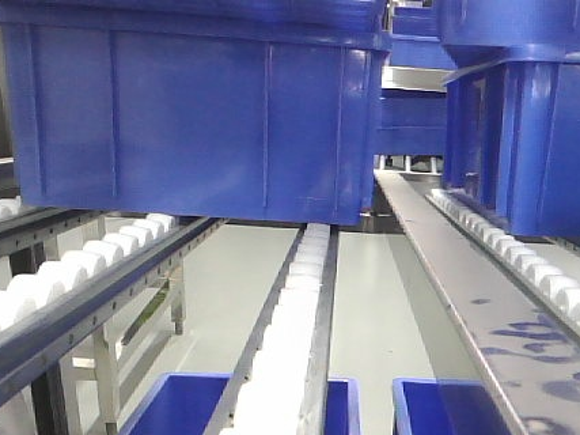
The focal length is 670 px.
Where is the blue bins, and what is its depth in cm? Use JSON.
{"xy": [193, 123], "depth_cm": 61.0}
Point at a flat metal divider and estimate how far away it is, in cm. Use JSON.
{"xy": [507, 354], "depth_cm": 29.6}
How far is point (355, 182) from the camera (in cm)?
62.5
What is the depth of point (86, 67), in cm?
58.2
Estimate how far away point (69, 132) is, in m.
0.599
